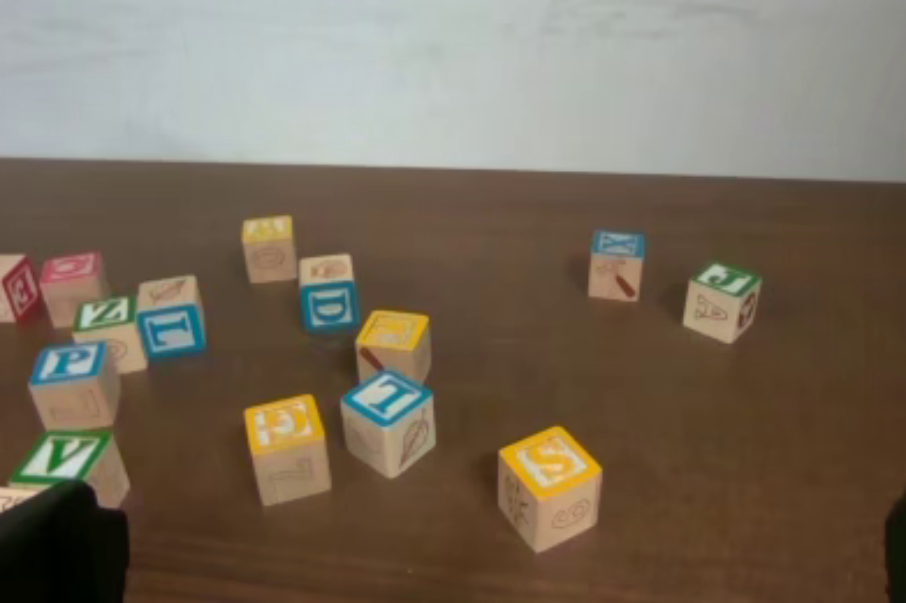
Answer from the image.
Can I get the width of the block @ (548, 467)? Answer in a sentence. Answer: To grasp the block @ (548, 467), the gripper must open about 4.3 cm.
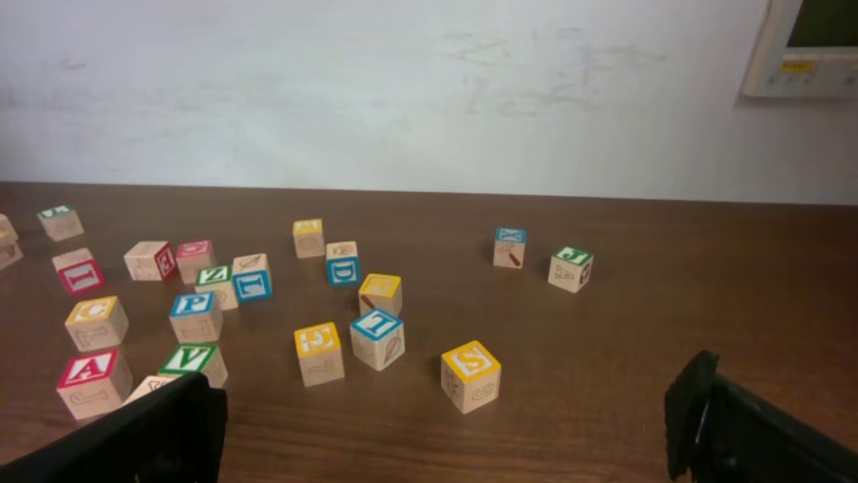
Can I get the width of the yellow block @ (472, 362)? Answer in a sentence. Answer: To grasp the yellow block @ (472, 362), the gripper must open about 2.9 cm.
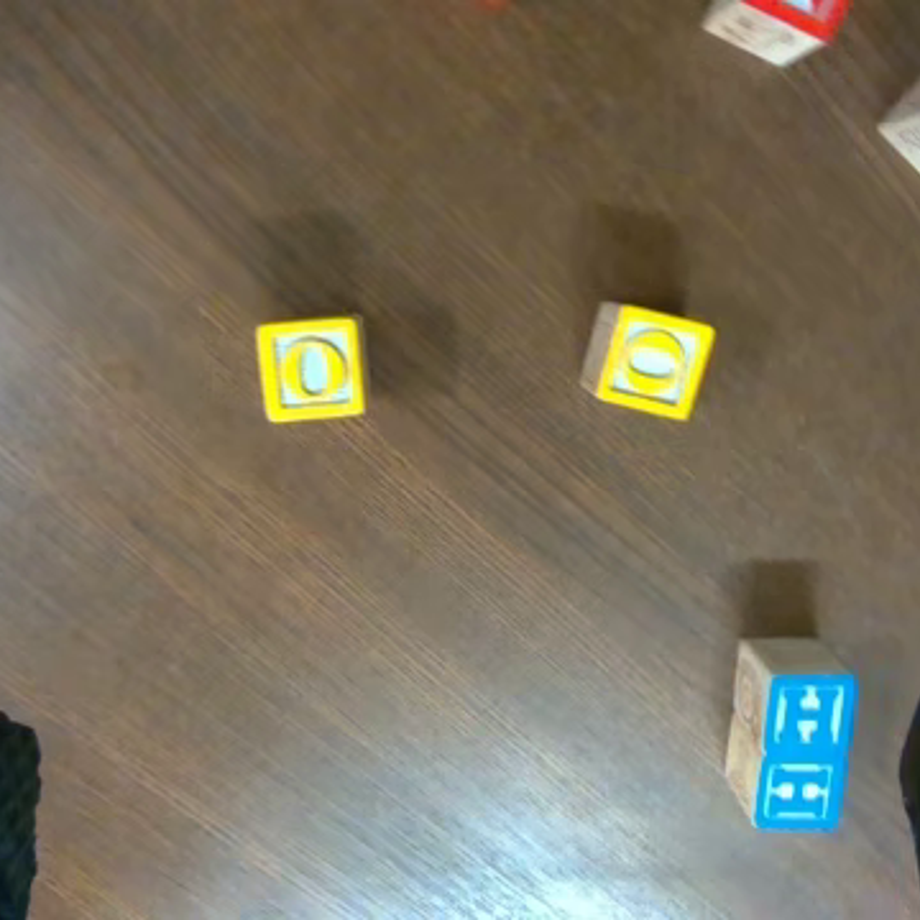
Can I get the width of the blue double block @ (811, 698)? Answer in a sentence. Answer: To grasp the blue double block @ (811, 698), the gripper must open about 3.0 cm.
